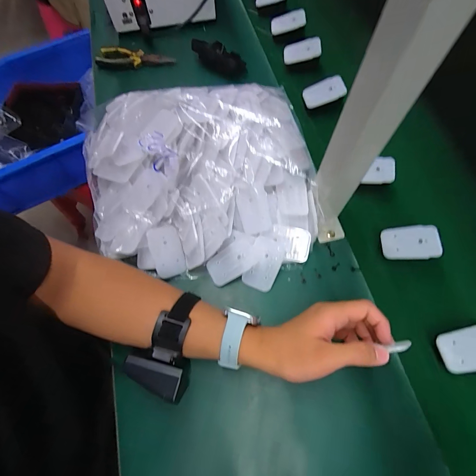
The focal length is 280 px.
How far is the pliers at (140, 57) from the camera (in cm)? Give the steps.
Edges: (95, 59), (175, 59)
Physical size parallel to the image plane ≈ 16.2 cm
Apparent size = 175 - 95 = 80 px
Distance = focal length * physical size / apparent size = 280 * 16.2 / 80 = 56.7 cm
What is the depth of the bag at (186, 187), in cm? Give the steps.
Edges: (89, 187), (312, 187)
Physical size parallel to the image plane ≈ 32.1 cm
Apparent size = 312 - 89 = 223 px
Distance = focal length * physical size / apparent size = 280 * 32.1 / 223 = 40.3 cm
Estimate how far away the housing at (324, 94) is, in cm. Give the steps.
Edges: (303, 101), (344, 83)
Physical size parallel to the image plane ≈ 7.8 cm
Apparent size = sqrt((344 - 303)^2 + (101 - 83)^2) = 45 px
Distance = focal length * physical size / apparent size = 280 * 7.8 / 45 = 48.5 cm
